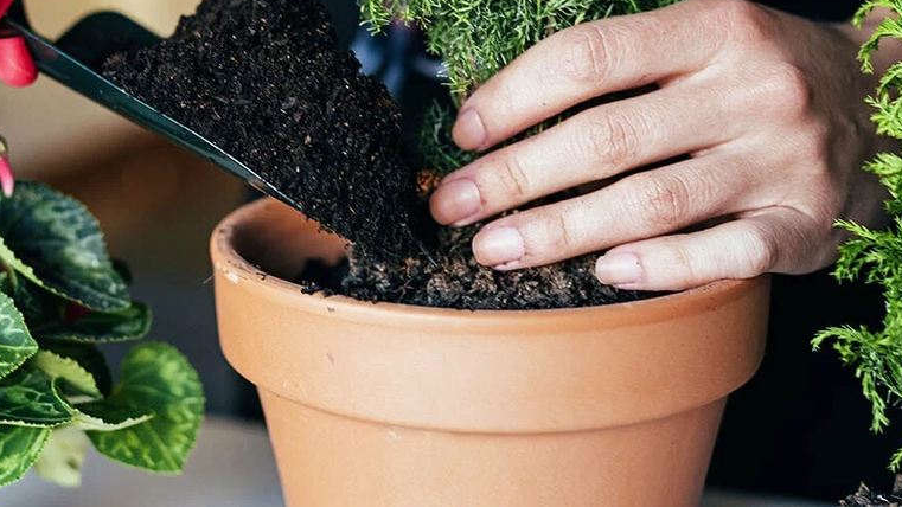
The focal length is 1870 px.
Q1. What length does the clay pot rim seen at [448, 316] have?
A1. I'd guess 16.3 cm.

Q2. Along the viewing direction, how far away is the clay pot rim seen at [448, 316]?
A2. Depth: 56.2 cm.

